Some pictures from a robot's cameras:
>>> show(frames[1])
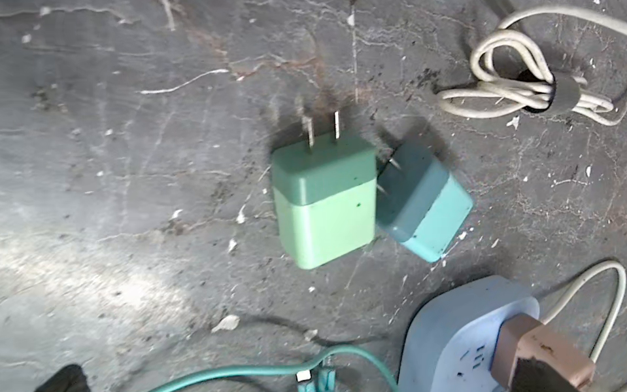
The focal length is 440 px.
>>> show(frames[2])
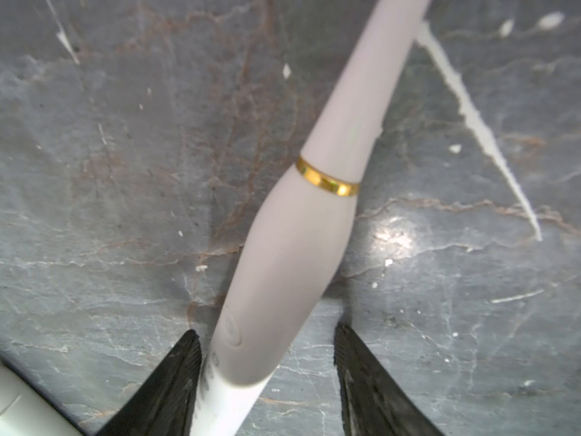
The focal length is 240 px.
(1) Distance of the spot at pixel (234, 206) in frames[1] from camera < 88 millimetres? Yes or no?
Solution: no
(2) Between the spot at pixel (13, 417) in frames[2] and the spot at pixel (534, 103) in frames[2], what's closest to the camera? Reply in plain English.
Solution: The spot at pixel (534, 103) in frames[2] is the nearer one.
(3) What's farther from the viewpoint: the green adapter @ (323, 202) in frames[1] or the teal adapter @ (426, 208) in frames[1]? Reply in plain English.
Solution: The teal adapter lies farther out.
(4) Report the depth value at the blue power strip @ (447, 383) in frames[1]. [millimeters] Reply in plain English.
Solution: Roughly 274 millimetres from the viewpoint.
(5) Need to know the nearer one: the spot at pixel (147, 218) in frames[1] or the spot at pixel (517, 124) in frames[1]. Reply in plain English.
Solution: It's the spot at pixel (147, 218) in frames[1].
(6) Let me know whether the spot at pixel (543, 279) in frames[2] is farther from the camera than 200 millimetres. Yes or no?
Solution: no
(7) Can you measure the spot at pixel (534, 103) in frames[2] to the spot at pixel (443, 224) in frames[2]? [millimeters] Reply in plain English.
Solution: I'd say 31 millimetres.
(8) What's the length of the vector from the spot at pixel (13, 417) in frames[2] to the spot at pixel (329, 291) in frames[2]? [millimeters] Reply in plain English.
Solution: About 196 millimetres.
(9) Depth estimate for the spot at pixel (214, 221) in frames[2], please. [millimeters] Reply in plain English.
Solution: Depth: 75 millimetres.
